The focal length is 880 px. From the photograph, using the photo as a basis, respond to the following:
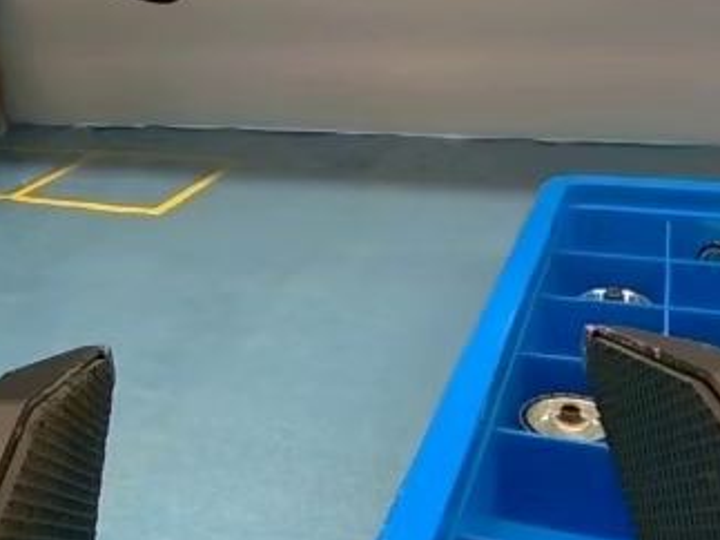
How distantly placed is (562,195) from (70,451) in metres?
0.426

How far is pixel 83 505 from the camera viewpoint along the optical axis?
0.298 feet

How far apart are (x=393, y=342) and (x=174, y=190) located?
33.1cm

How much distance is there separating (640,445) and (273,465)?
298 mm

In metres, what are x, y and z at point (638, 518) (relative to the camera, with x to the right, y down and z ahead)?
(0.030, 0.027, 0.100)

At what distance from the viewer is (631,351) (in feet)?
0.341

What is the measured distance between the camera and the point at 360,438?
40.1 cm

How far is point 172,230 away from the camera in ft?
2.124

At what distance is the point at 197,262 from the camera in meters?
0.586

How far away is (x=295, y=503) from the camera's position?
359 millimetres

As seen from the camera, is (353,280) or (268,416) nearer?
(268,416)

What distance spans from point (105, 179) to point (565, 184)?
17.29 inches

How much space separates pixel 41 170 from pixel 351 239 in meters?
0.361

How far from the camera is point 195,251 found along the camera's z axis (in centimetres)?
60.9

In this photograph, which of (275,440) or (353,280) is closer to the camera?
(275,440)

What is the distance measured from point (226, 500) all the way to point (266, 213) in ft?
1.152

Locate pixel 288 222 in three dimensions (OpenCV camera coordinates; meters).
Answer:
(-0.055, -0.036, 0.663)

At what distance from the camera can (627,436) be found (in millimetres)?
103

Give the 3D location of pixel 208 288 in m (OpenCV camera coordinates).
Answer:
(-0.096, 0.012, 0.548)

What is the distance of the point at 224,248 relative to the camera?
61.3cm

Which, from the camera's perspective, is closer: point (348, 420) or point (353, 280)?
point (348, 420)
